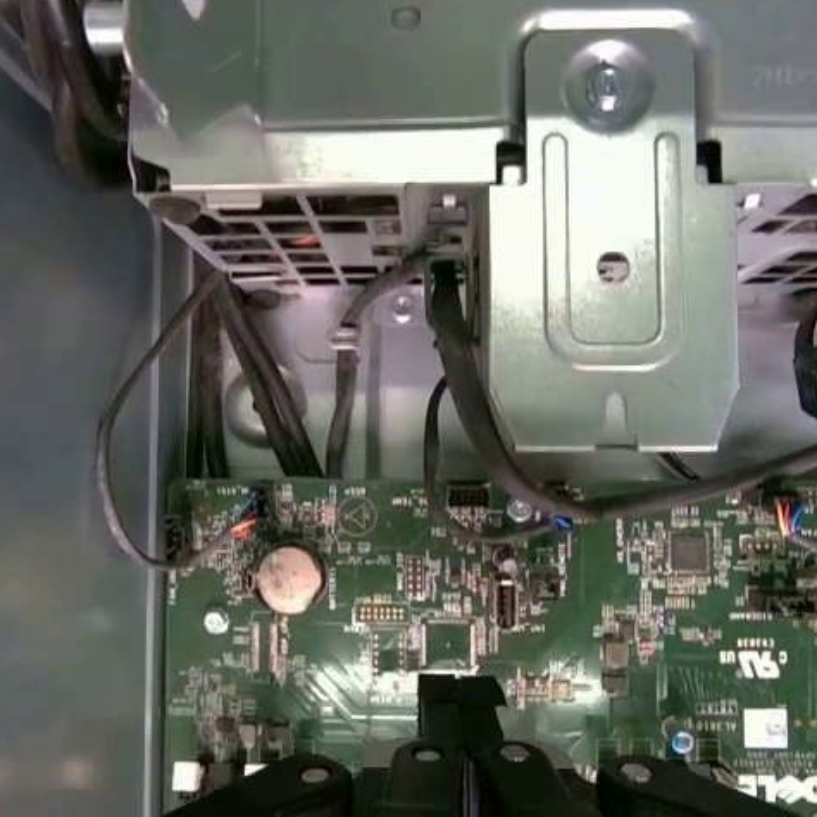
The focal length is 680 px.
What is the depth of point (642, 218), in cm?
13.3
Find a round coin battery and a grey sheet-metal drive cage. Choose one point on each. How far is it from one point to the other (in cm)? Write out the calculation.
Round coin battery: at (288, 578), depth ≈ 20.6 cm
Grey sheet-metal drive cage: at (597, 249), depth ≈ 13.3 cm
Gap across the image ≈ 11.0 cm
Depth gap = 20.6 - 13.3 = 7.3 cm
Straight-line distance = sqrt(gap across the image^2 + depth gap^2) = sqrt(11.0^2 + 7.3^2) = 13.2 cm
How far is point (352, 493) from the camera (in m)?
0.214
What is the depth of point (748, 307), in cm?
22.8
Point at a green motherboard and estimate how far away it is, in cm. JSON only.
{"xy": [683, 578], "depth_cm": 20.9}
